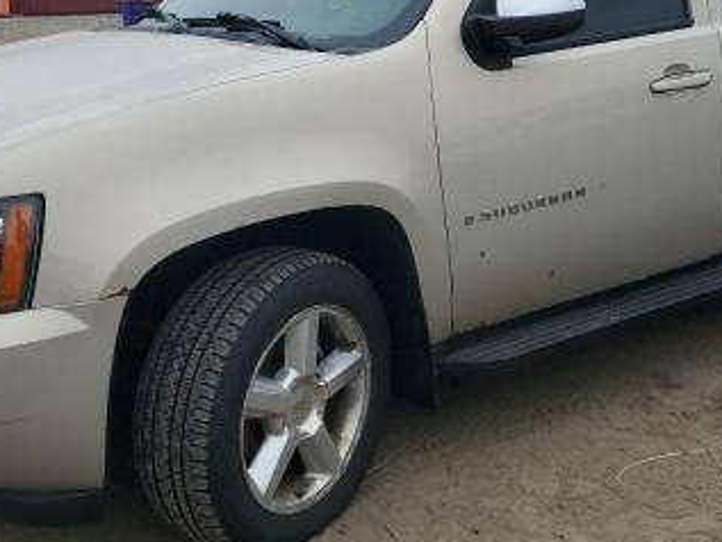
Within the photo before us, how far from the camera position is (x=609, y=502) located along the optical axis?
344 cm

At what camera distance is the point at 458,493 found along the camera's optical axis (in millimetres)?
3552

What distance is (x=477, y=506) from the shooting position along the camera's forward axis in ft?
11.4

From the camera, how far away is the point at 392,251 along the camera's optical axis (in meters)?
3.33

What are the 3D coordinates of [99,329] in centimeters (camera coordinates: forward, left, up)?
(275, 60, -13)

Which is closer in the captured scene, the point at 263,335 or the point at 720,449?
the point at 263,335

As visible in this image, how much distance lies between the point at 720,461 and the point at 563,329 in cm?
65

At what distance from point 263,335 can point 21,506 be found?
692 millimetres

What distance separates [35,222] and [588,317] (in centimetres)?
185

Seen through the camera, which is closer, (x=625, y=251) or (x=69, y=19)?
(x=625, y=251)

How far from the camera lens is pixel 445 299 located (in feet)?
11.1

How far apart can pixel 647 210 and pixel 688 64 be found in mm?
508

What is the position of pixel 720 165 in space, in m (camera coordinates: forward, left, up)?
(3.93, -1.24, 0.36)

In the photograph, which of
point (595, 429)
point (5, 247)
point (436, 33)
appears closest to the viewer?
point (5, 247)

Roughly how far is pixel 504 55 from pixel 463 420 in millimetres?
1358

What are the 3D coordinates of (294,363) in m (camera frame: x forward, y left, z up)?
(3.12, 0.17, -0.24)

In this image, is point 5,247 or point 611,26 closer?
point 5,247

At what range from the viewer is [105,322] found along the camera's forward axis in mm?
2755

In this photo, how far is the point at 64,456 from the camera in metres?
2.82

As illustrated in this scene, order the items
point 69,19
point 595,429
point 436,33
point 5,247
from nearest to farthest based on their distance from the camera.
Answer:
1. point 5,247
2. point 436,33
3. point 595,429
4. point 69,19

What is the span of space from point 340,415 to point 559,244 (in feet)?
2.84

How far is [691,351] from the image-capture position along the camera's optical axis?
4.57m

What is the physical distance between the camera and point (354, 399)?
333cm
